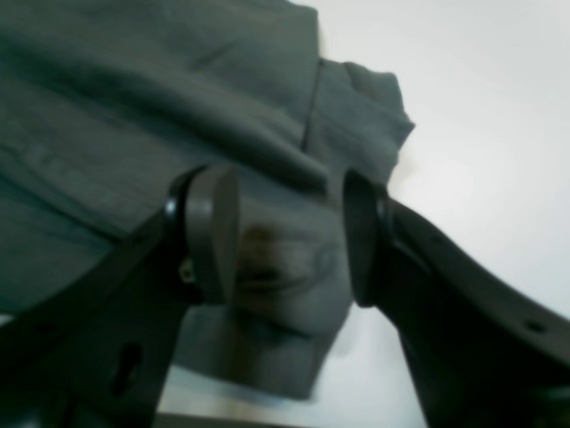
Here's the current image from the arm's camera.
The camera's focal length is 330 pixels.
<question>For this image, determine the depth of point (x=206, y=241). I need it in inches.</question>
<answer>It's roughly 3.2 in from the lens.</answer>
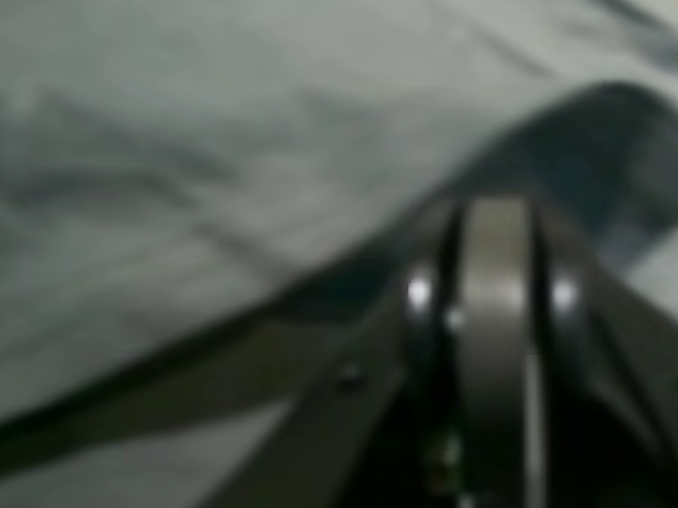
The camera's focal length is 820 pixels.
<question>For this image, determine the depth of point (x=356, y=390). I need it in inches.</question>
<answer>It's roughly 3.3 in from the lens.</answer>
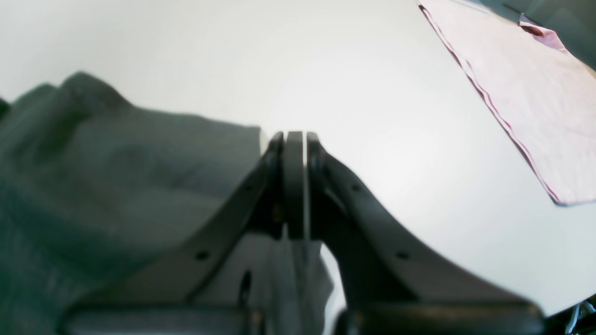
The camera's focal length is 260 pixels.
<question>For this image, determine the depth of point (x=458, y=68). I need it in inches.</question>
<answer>It's roughly 17.3 in from the lens.</answer>
